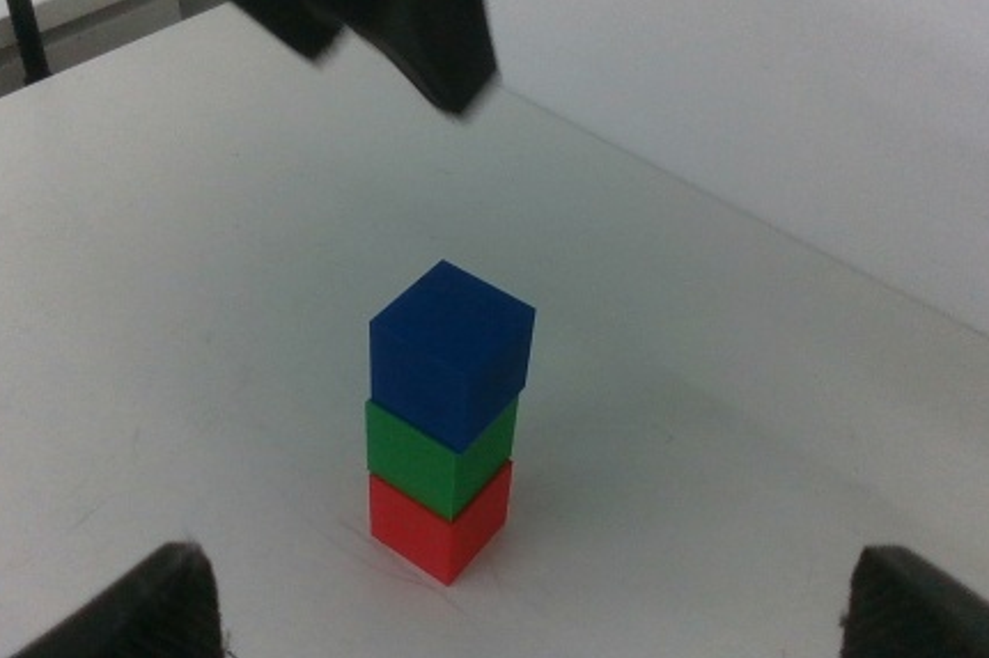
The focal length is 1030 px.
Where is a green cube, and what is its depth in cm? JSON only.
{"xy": [439, 475], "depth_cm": 46.1}
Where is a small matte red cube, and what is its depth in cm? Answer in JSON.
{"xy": [439, 544], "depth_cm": 49.2}
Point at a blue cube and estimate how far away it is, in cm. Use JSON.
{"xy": [453, 329], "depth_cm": 42.8}
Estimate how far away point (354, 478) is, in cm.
54.9
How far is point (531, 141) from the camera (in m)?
0.782
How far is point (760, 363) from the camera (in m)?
0.633
